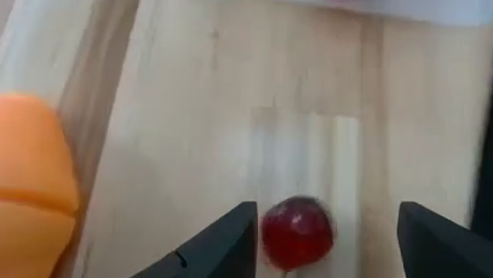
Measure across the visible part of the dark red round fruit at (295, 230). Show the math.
Real size ≈ 2.0 cm
Endpoints: (285, 199), (307, 264)
Size in pixels = √((307 − 285)² + (264 − 199)²) = 69 px
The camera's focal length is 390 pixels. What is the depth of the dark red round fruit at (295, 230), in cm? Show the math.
Distance = focal length × real size ÷ size in pixels = 390 × 2.0 ÷ 69 = 11.3 cm
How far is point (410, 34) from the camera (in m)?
0.16
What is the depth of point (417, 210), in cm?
9.9
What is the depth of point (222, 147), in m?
0.14
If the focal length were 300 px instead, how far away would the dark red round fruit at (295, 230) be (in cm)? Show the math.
Distance = focal length × real size ÷ size in pixels = 300 × 2.0 ÷ 69 = 8.7 cm
